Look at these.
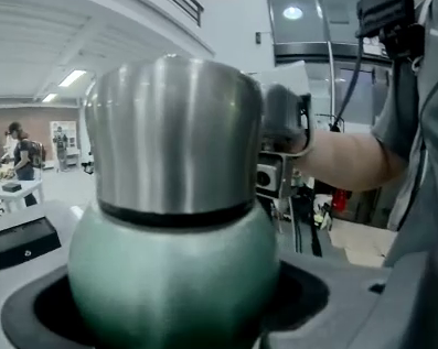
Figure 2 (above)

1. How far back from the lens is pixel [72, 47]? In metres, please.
1.42
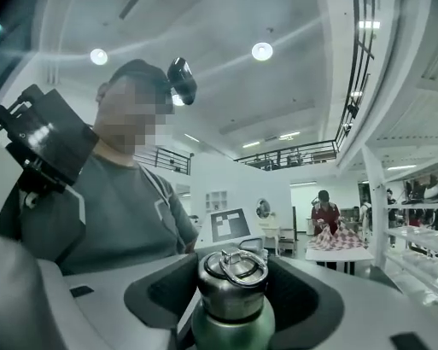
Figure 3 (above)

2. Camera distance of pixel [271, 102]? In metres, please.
4.65
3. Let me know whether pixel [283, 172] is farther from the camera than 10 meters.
Nope
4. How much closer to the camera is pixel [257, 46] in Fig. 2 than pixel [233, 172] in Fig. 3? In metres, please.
1.95
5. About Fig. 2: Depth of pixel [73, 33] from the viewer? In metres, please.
1.27
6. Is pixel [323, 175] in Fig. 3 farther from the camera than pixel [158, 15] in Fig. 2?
Yep
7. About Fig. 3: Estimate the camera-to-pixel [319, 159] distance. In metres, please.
4.34
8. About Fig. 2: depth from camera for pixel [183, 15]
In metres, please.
1.72
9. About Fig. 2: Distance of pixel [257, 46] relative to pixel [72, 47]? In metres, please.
2.96
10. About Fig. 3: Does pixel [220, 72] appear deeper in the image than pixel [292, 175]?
Nope
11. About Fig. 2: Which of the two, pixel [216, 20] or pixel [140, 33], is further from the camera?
pixel [216, 20]
